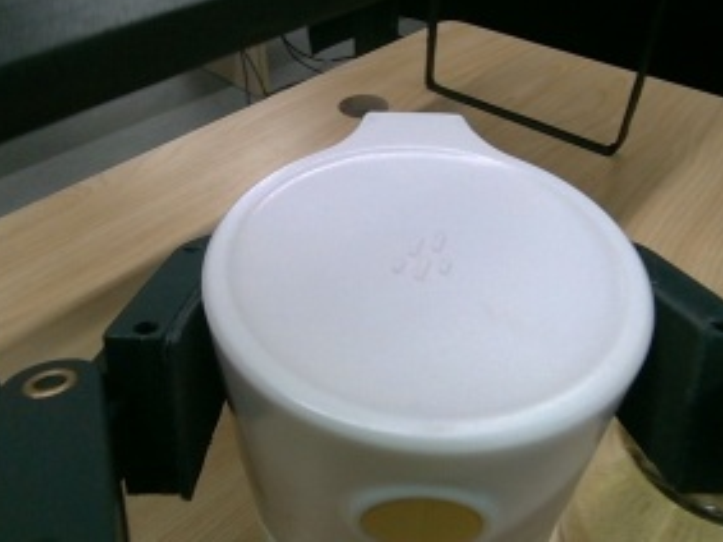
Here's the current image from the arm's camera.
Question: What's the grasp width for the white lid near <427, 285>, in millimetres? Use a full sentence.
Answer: The estimated width of the white lid near <427, 285> is 58 millimetres.

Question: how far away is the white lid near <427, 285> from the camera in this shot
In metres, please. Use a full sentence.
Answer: The z-distance from the camera to the white lid near <427, 285> is 0.073 metres.

